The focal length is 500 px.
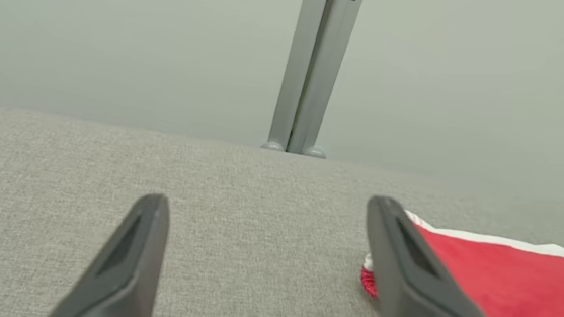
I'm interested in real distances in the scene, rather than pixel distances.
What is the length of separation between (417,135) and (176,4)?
1.371ft

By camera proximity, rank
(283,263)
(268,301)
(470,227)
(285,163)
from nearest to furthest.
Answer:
(268,301)
(283,263)
(470,227)
(285,163)

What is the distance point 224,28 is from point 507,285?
51.3 cm

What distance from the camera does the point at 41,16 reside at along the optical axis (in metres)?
0.63

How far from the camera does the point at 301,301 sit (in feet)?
0.91

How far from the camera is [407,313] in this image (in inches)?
3.10

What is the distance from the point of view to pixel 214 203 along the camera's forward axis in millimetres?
341

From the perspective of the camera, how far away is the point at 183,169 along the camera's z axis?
37.5 centimetres

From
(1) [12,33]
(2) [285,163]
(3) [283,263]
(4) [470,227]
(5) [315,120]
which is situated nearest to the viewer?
(3) [283,263]

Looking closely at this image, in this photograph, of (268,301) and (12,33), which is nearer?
(268,301)

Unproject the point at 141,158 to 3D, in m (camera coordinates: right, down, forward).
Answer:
(-0.109, 0.000, 0.378)

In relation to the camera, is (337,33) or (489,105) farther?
(489,105)

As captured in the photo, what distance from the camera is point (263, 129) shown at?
0.76 metres

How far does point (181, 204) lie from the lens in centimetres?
33.2

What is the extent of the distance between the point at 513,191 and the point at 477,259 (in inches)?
26.44

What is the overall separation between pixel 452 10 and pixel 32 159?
0.59 meters

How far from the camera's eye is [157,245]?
3.63 inches

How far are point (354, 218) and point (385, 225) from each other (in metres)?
0.28

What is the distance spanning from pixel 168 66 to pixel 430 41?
374mm

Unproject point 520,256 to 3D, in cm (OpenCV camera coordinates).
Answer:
(14.1, 5.8, 29.3)

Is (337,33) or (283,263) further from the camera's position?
(337,33)

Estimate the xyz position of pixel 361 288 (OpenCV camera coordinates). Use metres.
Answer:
(0.049, 0.079, 0.299)

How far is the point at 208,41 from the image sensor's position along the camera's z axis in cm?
67.5
